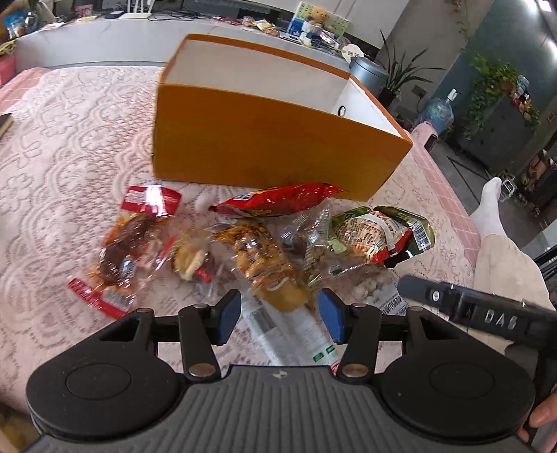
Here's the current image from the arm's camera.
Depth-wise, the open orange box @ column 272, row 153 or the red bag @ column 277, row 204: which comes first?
red bag
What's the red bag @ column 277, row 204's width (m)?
0.026
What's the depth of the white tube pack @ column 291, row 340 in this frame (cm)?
20.3
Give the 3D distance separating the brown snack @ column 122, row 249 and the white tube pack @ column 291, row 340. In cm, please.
16.1
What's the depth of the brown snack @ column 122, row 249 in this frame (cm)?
19.0
